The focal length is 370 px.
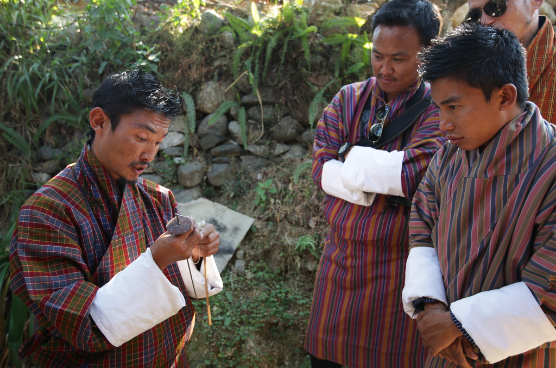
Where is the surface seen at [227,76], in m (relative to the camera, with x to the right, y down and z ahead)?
(-0.60, -1.29, 4.46)

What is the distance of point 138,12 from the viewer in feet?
16.8

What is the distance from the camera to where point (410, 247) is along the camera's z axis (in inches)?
69.3

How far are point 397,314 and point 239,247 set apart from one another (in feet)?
6.76

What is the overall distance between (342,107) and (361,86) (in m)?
0.18

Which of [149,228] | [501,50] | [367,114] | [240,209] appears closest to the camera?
[501,50]

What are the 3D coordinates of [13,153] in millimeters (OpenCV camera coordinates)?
(-3185, -367, 4492)

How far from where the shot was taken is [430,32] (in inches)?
81.7

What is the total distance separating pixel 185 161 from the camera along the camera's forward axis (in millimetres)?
4301

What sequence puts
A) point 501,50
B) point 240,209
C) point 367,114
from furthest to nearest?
point 240,209 > point 367,114 > point 501,50

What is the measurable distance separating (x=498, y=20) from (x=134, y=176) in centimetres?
205

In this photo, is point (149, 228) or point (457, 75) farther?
point (149, 228)

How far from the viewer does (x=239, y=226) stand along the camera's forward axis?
3865 millimetres

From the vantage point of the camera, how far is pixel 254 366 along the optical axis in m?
3.19

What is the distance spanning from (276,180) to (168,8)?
9.46ft

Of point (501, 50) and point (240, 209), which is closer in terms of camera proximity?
point (501, 50)

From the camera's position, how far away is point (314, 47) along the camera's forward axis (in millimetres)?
4316

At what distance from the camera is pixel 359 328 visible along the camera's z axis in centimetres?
210

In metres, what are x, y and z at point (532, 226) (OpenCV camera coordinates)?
(0.90, 0.15, 1.32)

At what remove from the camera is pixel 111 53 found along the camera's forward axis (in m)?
4.51

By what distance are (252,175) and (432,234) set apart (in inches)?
106

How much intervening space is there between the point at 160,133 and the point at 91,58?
373cm

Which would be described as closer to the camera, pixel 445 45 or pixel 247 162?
pixel 445 45
